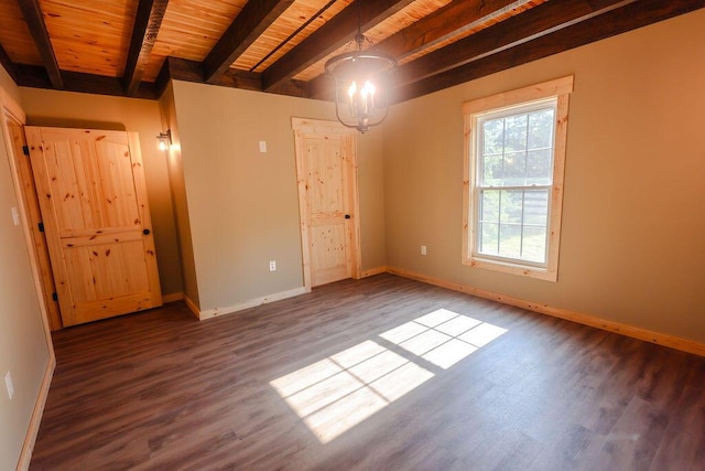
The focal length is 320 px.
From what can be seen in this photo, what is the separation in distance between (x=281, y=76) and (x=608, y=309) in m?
3.87

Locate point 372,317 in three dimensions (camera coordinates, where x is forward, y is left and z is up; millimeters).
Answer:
(3408, -218, -872)

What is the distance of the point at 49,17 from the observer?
7.66 ft

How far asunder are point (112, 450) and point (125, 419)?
0.26m

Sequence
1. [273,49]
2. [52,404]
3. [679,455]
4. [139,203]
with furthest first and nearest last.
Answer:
1. [139,203]
2. [273,49]
3. [52,404]
4. [679,455]

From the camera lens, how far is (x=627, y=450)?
1639 mm

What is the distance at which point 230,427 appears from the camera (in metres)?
1.91

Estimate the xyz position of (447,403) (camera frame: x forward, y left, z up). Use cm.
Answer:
(204, -61, -107)

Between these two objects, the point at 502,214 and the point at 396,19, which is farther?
the point at 502,214

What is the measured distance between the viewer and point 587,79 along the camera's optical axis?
9.10 feet

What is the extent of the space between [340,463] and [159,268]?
3536mm

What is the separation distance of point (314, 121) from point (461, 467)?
151 inches

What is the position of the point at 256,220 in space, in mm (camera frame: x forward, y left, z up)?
(3826, 1157, 185)

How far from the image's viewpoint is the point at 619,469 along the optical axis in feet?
5.04

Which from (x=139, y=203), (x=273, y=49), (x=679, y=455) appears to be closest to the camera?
(x=679, y=455)

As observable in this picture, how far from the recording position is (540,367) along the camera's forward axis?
2369mm

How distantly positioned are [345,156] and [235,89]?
1.66 m

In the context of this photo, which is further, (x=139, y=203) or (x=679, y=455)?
(x=139, y=203)

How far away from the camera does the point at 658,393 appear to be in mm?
2041

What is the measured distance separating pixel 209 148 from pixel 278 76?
41.8 inches

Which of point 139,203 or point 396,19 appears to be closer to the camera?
point 396,19

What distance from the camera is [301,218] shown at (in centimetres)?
418

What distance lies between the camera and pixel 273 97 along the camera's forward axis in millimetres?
3826
